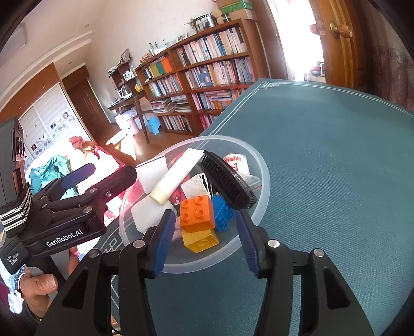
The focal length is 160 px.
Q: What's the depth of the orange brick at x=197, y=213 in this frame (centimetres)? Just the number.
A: 15.4
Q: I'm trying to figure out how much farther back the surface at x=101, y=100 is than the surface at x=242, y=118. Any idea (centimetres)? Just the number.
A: 340.2
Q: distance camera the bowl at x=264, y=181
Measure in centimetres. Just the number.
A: 16.1
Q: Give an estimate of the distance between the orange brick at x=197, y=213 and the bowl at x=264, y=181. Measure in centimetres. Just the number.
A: 7.7
